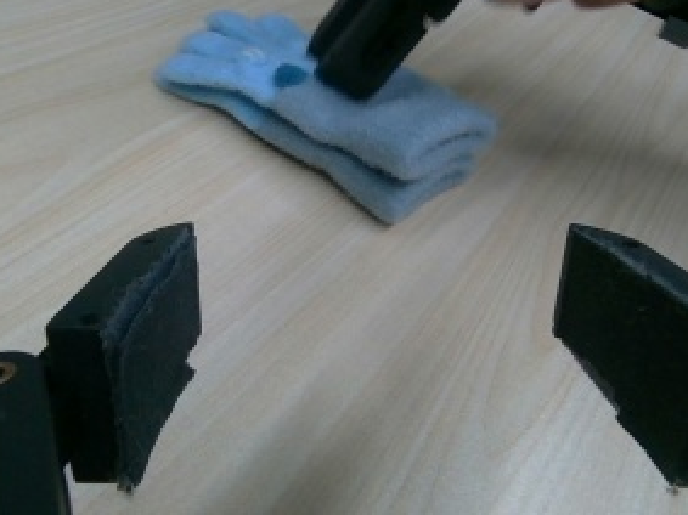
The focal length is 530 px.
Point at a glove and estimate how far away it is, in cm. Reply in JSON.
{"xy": [353, 134], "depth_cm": 18.7}
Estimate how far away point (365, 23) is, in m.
0.181
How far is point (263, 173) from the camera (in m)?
0.200
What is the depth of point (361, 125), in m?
0.188
